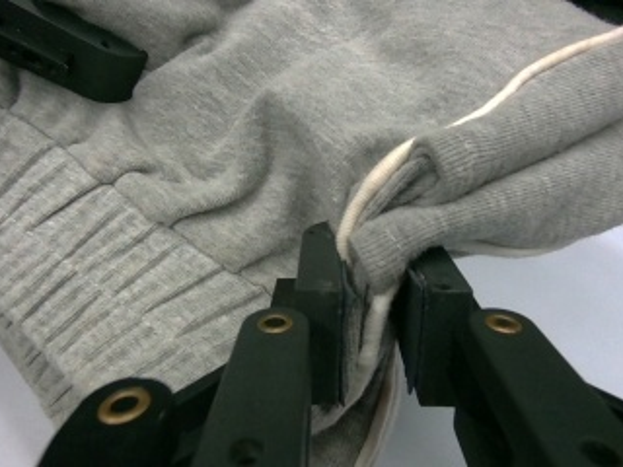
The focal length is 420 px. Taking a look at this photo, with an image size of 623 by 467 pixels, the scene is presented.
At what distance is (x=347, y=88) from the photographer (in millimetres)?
110

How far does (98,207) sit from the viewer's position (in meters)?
0.141

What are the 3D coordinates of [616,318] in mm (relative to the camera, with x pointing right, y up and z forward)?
(151, -42, 202)

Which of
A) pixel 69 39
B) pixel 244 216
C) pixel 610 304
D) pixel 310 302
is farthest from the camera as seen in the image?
pixel 610 304

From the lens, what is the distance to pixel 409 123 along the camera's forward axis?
94 mm

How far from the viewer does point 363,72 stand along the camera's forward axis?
0.372ft

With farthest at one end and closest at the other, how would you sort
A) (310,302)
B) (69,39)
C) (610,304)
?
(610,304) → (69,39) → (310,302)

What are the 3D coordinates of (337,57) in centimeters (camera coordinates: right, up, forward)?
(0.8, 5.1, 12.2)

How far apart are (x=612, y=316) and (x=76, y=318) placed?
0.759ft

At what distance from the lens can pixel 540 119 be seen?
8.1 cm

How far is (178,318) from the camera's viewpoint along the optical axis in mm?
121

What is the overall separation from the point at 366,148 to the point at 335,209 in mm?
16

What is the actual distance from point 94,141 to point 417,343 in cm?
13.5

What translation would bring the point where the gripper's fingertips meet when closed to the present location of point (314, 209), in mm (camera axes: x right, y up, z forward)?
(-13, 13, 0)

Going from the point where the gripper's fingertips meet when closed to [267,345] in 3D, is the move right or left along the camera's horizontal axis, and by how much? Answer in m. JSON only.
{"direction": "left", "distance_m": 0.020}

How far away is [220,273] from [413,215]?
66 millimetres

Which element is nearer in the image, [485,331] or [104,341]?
[485,331]

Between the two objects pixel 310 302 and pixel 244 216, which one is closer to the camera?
pixel 310 302

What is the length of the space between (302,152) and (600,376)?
0.178 meters

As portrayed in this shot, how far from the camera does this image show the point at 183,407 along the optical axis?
0.066m

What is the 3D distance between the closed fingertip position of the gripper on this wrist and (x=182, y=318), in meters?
0.054

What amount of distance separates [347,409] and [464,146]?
58mm

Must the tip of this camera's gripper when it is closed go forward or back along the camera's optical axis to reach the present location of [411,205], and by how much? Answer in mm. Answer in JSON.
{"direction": "back", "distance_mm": 27}

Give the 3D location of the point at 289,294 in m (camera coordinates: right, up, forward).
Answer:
(-0.004, -0.012, 0.085)

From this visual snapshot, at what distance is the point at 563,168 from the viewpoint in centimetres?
8.4

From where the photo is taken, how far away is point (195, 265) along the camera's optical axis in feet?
0.424

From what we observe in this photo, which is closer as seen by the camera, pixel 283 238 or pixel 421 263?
pixel 421 263
